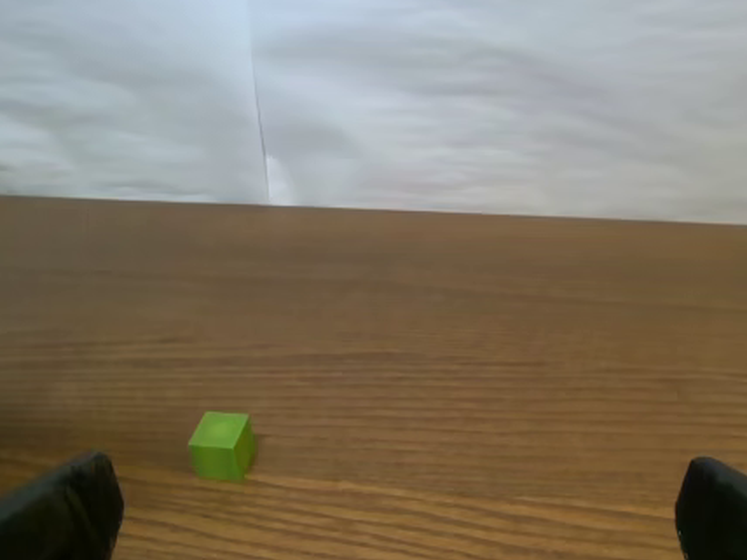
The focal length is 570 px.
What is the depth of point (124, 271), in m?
0.531
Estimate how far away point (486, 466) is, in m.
0.326
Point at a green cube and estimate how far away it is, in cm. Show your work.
Position in the image: (220, 443)
Opposite edges: (219, 478), (223, 413)
Size in pixels = √((223 − 219)² + (478 − 413)²) = 65 px
Actual size ≈ 3.5 cm
Distance from the camera = focal length × actual size / size in pixels = 570 × 3.5 / 65 = 30.7 cm
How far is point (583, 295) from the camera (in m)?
0.485
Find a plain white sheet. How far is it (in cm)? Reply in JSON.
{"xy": [42, 93], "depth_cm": 62.8}
